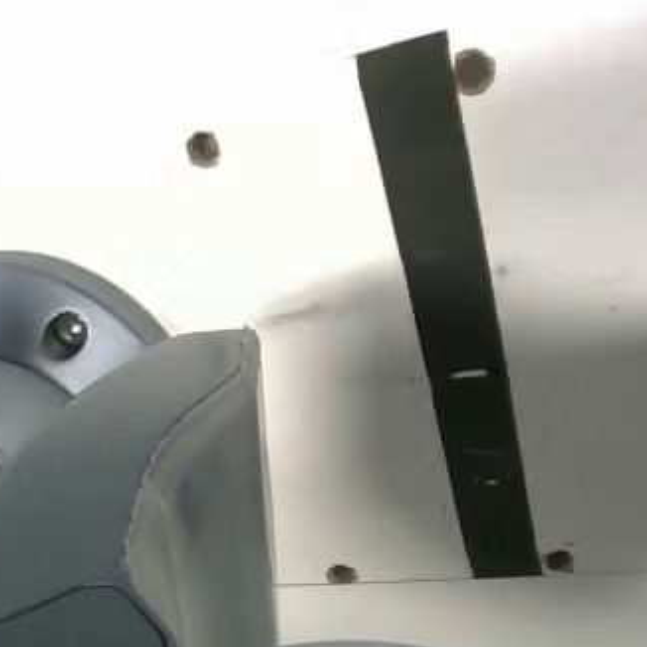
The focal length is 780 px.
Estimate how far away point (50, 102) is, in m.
0.192
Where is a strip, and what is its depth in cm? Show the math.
Pixel: (443, 310)
Edges: (414, 318), (494, 302)
Span in pixels = sqrt((494 - 414)^2 + (318 - 302)^2) = 82 px
True span ≈ 2.0 cm
Distance = focal length * true span / span in pixels = 780 * 2.0 / 82 = 19.0 cm
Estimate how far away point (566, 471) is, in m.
0.207
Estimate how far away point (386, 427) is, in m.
0.214
